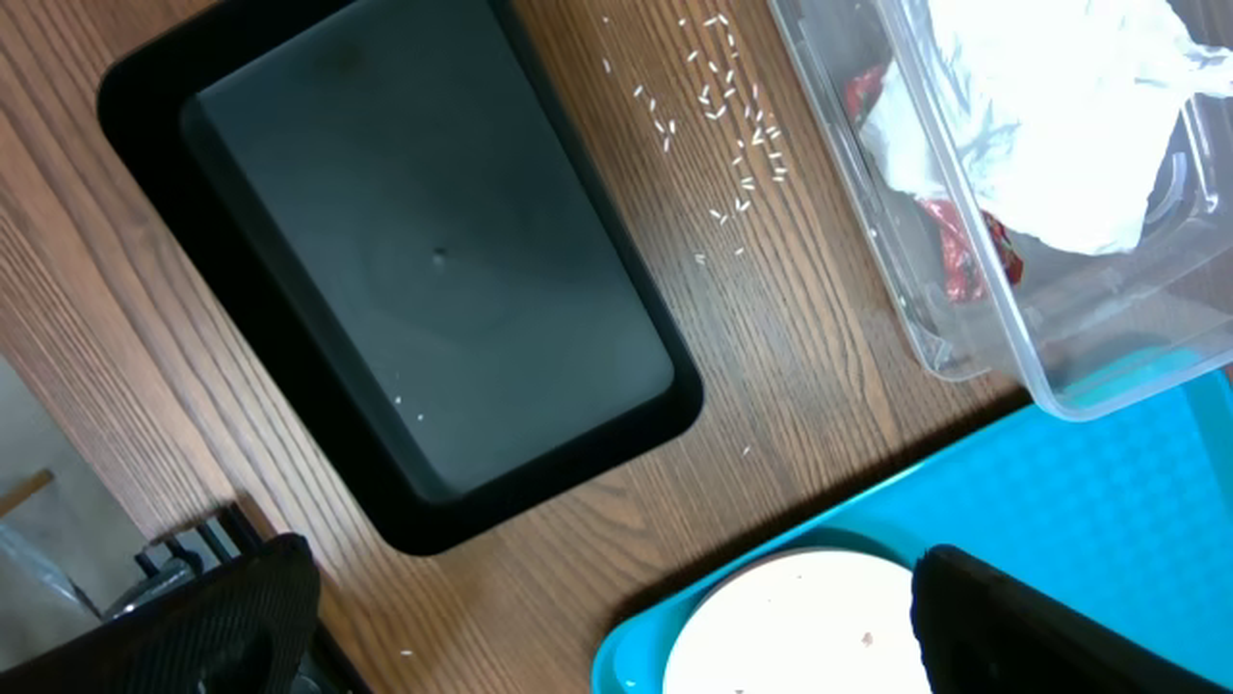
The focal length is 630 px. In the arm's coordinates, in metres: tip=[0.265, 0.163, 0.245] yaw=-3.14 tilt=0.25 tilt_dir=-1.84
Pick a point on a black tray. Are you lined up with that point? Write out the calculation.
Black tray: at (486, 346)
Where the gripper would land: (587, 309)
Offset right in the picture: about -0.055 m
Offset up in the picture: about -0.021 m
Picture right, in the arm's axes = (cos(yaw), sin(yaw)) = (cos(-3.14), sin(-3.14)) = (-1.000, -0.002)
Picture up, in the arm's axes = (-sin(yaw), cos(yaw)) = (0.002, -1.000)
Move = offset right * picture right + offset up * picture up = -0.055 * (-1.000, -0.002) + (-0.021) * (0.002, -1.000) = (0.055, 0.021) m
Goal = tip + move = (0.265, 0.163) + (0.055, 0.021) = (0.320, 0.184) m
Distance to move = sqrt(0.055^2 + 0.021^2) = 0.059 m
Lined up (within 0.02 m)? 0.059 >= 0.02, so no
